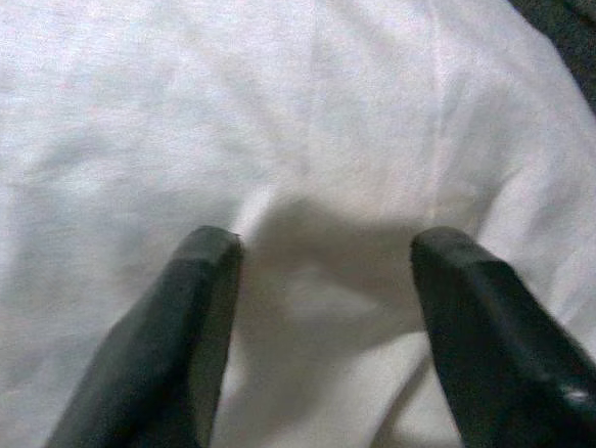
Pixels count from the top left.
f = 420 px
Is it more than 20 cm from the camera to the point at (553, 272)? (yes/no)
No.
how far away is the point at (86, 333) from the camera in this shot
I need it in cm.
I'd say 10.3 cm.
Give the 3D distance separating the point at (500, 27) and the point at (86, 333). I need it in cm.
Just about 15.8 cm.
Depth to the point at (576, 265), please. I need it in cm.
It's roughly 12.5 cm from the lens.
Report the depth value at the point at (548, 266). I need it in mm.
Roughly 123 mm.
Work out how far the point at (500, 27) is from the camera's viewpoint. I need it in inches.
5.5 in or so.
